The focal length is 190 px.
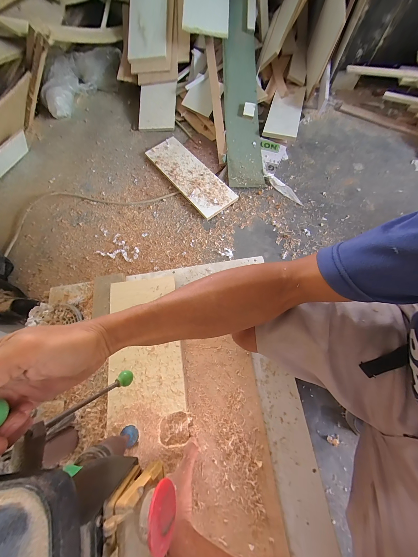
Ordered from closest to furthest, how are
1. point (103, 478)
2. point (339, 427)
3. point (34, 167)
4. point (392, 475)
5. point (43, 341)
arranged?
point (43, 341) → point (103, 478) → point (392, 475) → point (339, 427) → point (34, 167)

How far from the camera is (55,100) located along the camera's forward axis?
0.978 meters

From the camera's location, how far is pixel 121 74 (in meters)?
1.036

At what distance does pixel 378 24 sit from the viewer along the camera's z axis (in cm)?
72.3

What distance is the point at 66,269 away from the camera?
75.8cm

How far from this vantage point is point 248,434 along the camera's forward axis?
37.9 cm

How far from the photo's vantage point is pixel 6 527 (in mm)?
97

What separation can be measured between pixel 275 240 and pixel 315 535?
73.8 centimetres

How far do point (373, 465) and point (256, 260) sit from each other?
43.4 cm

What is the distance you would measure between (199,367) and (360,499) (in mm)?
333

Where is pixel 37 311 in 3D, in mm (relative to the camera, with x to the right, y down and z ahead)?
(-414, 79, 470)

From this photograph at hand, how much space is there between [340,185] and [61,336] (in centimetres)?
106.0

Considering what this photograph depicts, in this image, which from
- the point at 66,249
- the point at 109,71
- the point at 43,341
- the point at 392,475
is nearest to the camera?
the point at 43,341

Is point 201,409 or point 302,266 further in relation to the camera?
point 201,409

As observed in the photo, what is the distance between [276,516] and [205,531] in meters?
0.124

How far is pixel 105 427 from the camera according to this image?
376mm

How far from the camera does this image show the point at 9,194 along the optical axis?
0.891 metres

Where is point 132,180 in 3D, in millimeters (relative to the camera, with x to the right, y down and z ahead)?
(-357, -457, 905)

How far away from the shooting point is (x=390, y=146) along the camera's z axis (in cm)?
85.7

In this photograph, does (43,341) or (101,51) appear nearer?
(43,341)

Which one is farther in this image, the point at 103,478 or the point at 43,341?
the point at 103,478

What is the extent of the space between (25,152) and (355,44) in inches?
59.11

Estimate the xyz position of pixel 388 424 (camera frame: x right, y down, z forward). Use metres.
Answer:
(0.295, 0.240, 0.321)
